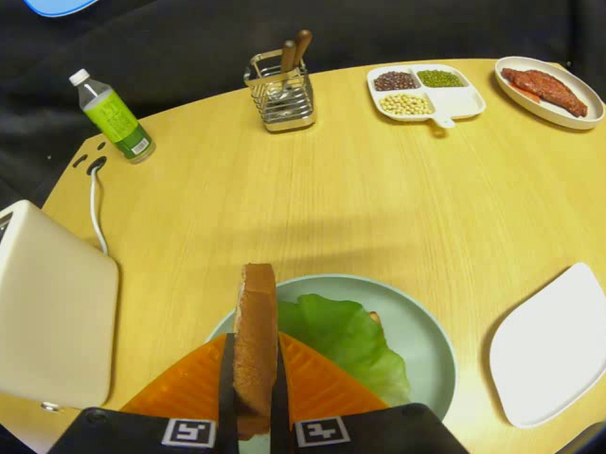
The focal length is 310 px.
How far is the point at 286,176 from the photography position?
1.237ft

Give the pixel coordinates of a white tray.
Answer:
(553, 345)

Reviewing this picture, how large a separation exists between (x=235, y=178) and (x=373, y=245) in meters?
0.212

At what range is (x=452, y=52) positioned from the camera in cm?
50.7

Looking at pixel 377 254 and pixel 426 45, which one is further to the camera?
pixel 426 45

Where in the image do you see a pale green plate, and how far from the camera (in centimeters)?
(436,345), 20.6 centimeters

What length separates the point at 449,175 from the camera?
319 millimetres

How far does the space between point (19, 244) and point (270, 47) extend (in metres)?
0.567

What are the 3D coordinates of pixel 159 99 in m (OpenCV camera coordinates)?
(-0.317, -0.334, 0.596)

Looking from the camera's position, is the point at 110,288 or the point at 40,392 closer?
the point at 40,392

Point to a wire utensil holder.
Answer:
(282, 93)

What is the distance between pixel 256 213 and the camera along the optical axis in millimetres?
351

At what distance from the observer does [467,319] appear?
0.744ft

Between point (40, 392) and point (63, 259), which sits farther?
point (63, 259)

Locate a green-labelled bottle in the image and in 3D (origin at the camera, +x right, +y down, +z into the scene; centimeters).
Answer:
(112, 117), at (-30.9, -20.9, 41.3)

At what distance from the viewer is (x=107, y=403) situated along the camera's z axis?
229 mm

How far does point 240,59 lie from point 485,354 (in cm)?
65.8

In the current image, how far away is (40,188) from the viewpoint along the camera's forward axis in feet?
2.427

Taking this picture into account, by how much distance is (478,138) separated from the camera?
339 millimetres

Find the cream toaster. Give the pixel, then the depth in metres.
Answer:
(36, 308), 0.183 metres

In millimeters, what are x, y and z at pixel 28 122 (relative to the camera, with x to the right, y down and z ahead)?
(-766, -344, 575)

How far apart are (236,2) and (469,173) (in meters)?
0.510
